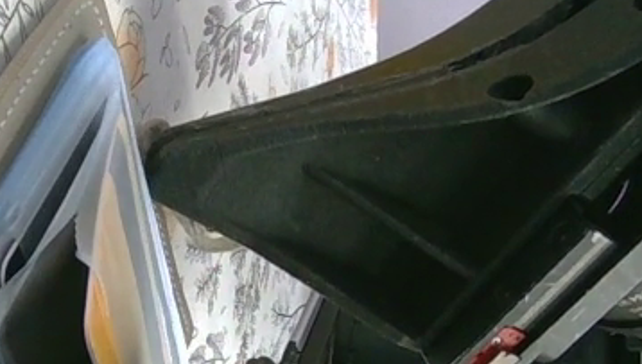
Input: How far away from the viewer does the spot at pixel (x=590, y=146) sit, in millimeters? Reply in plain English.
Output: In this image, the depth of the spot at pixel (x=590, y=146) is roughly 179 mm.
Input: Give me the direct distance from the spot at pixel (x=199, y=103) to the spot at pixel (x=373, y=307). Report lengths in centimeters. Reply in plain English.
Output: Straight-line distance, the spot at pixel (x=199, y=103) to the spot at pixel (x=373, y=307): 7.8 cm.
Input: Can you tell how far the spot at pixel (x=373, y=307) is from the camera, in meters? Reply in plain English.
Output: Relative to the camera, the spot at pixel (x=373, y=307) sits at a depth of 0.191 m.
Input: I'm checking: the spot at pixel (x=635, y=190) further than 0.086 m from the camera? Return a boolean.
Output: true
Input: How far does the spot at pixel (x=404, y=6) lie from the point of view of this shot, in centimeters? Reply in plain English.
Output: Measured from the camera, the spot at pixel (x=404, y=6) is 66.6 cm away.
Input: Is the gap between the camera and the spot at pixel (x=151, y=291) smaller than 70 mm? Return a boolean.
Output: false
